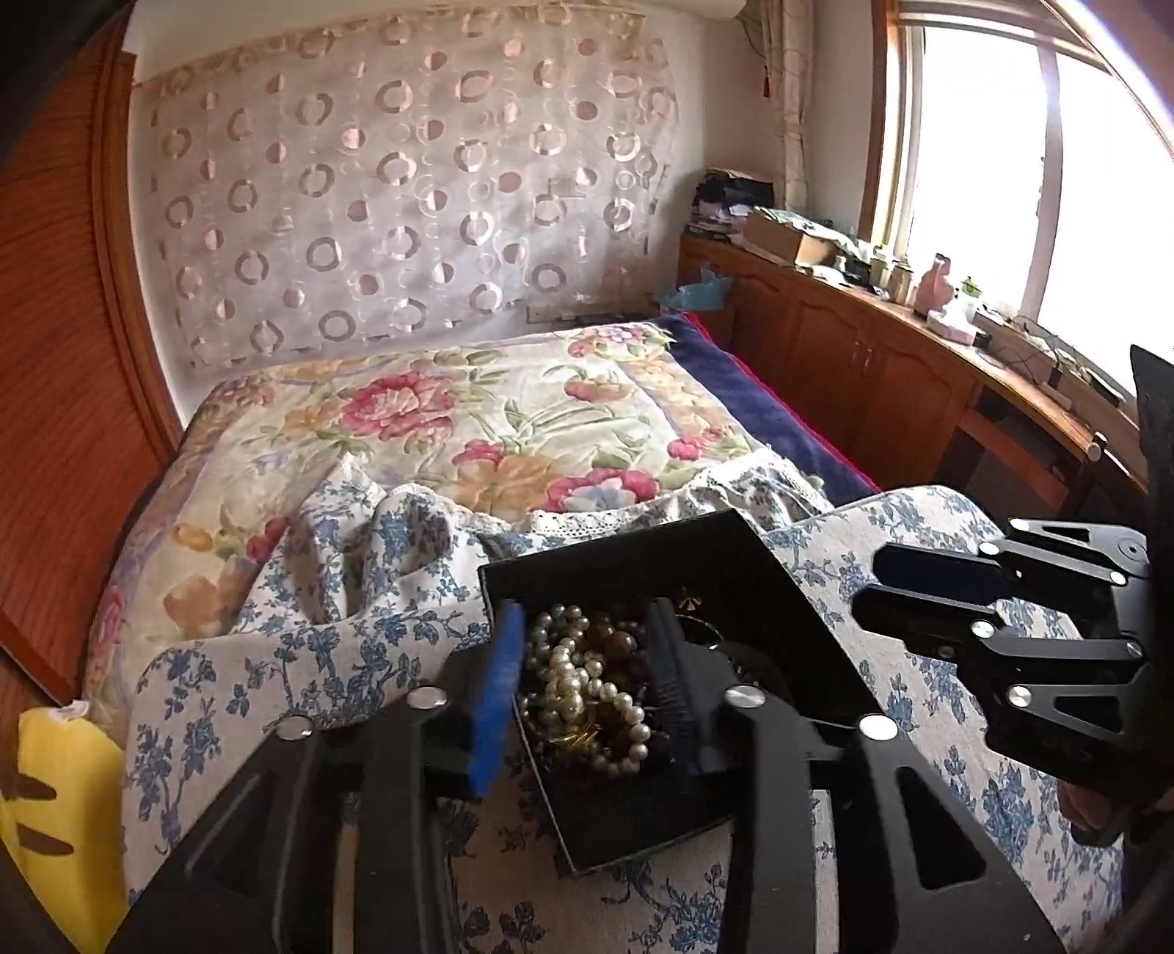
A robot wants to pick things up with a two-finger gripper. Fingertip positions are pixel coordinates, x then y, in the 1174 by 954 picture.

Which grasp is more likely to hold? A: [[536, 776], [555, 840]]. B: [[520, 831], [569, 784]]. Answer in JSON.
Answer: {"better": "B", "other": "too_narrow"}

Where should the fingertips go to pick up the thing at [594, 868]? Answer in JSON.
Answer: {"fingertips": [[528, 881], [593, 804]]}

